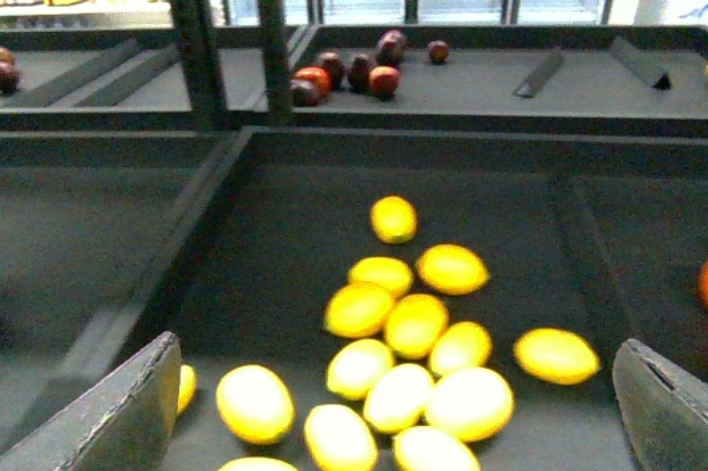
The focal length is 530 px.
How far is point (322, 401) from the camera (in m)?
0.544
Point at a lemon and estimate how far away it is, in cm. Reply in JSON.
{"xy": [555, 356], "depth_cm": 55.5}
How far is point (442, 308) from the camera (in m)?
0.636
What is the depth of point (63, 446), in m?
0.069
